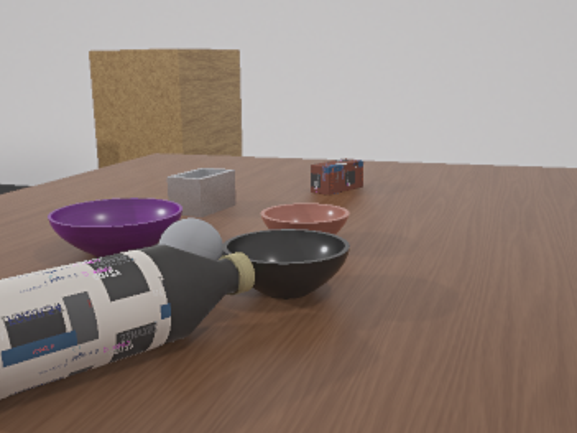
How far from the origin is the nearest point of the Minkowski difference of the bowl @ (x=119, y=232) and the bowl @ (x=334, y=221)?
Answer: 81 mm
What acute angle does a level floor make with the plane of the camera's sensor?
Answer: 77 degrees
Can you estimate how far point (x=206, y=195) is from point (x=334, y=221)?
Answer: 224 mm
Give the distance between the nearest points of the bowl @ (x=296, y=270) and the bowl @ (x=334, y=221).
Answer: 53 mm
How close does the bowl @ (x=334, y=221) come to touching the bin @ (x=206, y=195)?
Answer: 128 mm
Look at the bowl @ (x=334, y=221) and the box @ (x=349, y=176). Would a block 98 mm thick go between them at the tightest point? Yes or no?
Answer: yes
